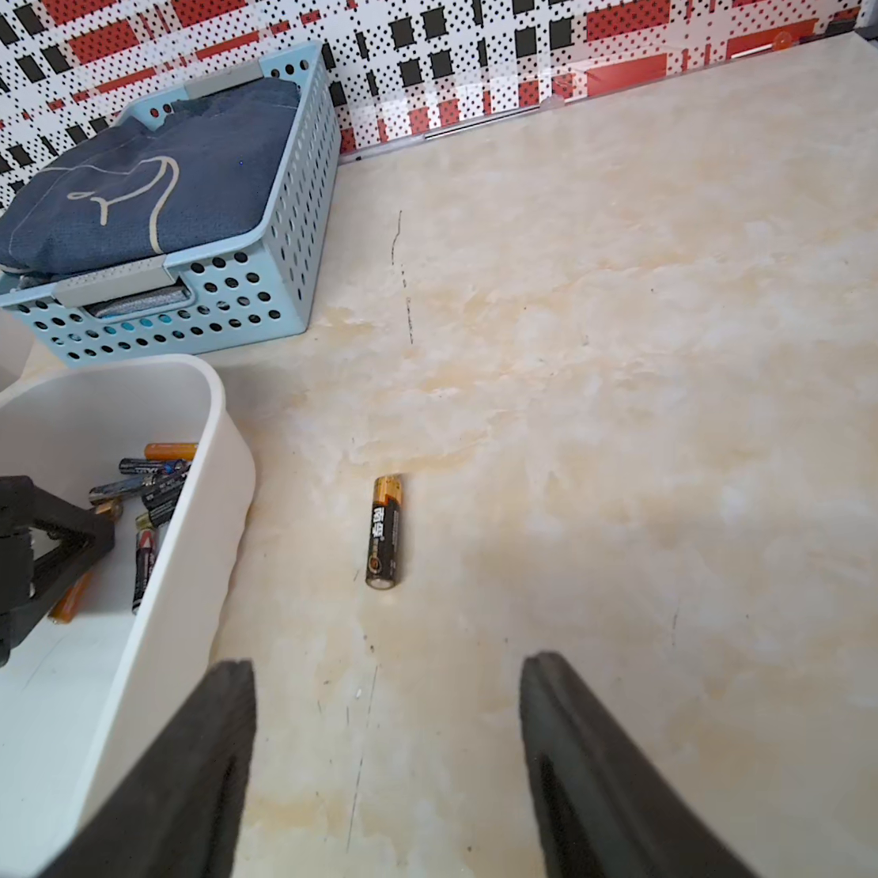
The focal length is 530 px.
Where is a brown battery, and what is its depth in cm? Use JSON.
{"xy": [388, 487], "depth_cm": 26.6}
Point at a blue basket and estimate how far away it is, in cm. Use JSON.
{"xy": [246, 276], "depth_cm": 33.4}
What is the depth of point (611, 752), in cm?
6.9
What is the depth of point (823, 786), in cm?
16.8
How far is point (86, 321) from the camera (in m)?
0.37
